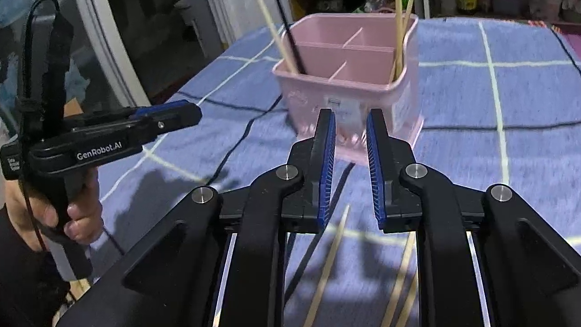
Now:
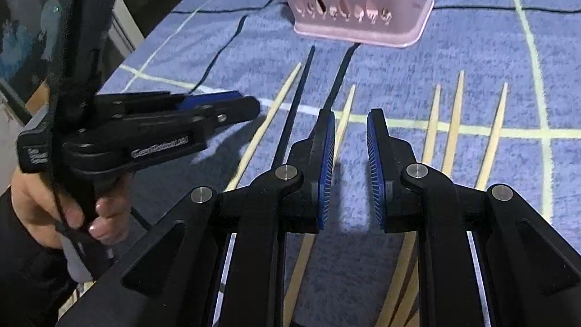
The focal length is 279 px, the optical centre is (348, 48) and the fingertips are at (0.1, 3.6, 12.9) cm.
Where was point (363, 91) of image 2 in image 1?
[355, 210]
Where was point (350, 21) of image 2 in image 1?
[348, 144]
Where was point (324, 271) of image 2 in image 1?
out of view
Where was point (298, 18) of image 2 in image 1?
[301, 133]
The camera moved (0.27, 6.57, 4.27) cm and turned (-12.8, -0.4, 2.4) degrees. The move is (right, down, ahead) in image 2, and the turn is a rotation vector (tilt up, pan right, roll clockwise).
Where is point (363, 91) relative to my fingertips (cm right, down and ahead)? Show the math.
Same point in image 1: (355, 210)
Lens distortion: too large to triangulate
Depth by eye ~ 22.4 cm
Right of the camera = (x - centre x) * depth / focal length = (363 - 348) * 22.4 / 279 = 1.2 cm
Down from the camera = (y - centre y) * depth / focal length = (91 - 48) * 22.4 / 279 = 3.5 cm
Offset = (right, down, depth) - fingertips = (1.2, 3.5, 22.4) - (0.1, 3.6, 12.9) = (1.1, -0.1, 9.5) cm
Would closing now pinch that exact spot? no
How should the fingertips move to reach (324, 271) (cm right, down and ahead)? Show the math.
Same point in image 1: out of view, so can't triangulate
Depth by eye ~ 12.1 cm
Right of the camera ~ -1.4 cm
Down from the camera ~ 12.8 cm
Offset = (right, down, depth) - fingertips = (-1.4, 12.8, 12.1) - (0.1, 3.6, 12.9) = (-1.5, 9.2, -0.8) cm
Would closing now pinch that exact spot? no
